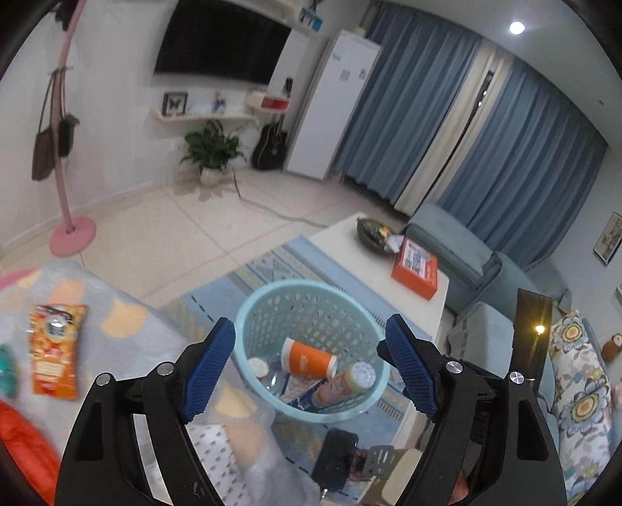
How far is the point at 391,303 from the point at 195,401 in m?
0.90

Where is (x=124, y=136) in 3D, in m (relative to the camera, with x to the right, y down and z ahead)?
(-1.194, -0.779, 1.024)

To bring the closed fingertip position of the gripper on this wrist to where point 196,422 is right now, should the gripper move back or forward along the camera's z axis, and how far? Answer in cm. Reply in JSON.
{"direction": "forward", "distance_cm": 2.2}

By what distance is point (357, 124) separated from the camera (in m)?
2.33

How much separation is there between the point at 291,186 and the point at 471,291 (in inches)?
72.30

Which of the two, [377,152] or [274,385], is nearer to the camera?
[274,385]

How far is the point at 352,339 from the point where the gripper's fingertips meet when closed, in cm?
36.5

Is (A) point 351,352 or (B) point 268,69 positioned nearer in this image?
(A) point 351,352

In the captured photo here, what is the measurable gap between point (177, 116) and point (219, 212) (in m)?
0.78

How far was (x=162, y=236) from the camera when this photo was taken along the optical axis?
1213mm

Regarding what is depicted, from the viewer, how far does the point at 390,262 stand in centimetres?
110.8

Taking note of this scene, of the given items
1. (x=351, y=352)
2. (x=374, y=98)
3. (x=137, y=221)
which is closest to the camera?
(x=351, y=352)

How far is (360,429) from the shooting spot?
477mm

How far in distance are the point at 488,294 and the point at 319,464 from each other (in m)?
1.43

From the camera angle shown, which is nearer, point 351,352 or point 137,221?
point 351,352

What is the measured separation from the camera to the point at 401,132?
6.990 feet

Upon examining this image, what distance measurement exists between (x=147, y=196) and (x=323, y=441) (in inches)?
70.41

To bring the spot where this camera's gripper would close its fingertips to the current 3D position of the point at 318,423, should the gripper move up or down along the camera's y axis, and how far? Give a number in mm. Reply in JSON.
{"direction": "down", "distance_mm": 181}

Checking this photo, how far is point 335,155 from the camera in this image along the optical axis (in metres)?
2.55

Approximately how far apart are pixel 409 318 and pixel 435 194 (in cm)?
189.9

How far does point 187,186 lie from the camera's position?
1.66 m

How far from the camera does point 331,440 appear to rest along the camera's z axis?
43.4 centimetres

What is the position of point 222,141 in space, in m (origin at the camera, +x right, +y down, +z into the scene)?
(-0.666, -0.872, 1.554)

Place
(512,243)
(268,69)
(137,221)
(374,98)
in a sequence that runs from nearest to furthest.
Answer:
1. (137,221)
2. (268,69)
3. (512,243)
4. (374,98)

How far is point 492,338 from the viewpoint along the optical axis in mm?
893

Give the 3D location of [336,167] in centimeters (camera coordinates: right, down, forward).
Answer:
(29.5, -106.3, 266.7)

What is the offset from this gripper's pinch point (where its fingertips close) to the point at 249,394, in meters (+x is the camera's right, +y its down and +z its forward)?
(-0.064, 0.106, 0.083)
